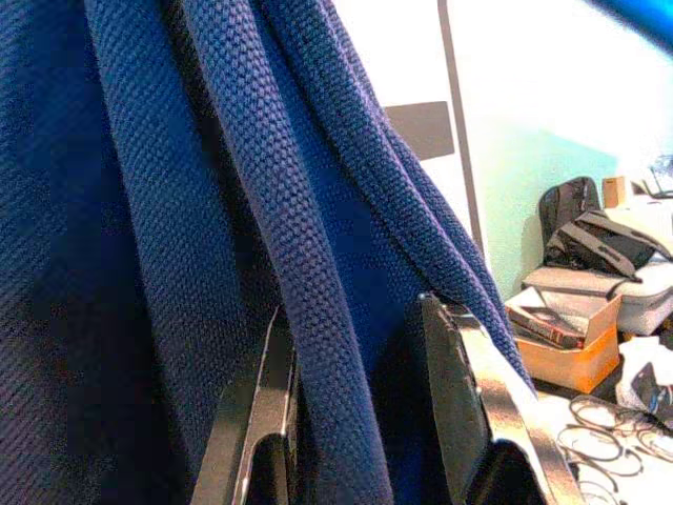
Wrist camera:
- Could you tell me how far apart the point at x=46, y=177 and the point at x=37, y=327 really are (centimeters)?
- Around 3.1 cm, point to point.
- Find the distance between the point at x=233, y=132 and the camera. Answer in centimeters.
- I'd estimate 7.2 cm.
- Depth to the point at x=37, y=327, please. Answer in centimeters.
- 8.4 cm, roughly.
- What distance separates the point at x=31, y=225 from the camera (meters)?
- I'd say 0.084 m.
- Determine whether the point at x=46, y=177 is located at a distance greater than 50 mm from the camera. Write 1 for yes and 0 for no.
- 1
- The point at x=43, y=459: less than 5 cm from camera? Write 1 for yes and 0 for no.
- 0
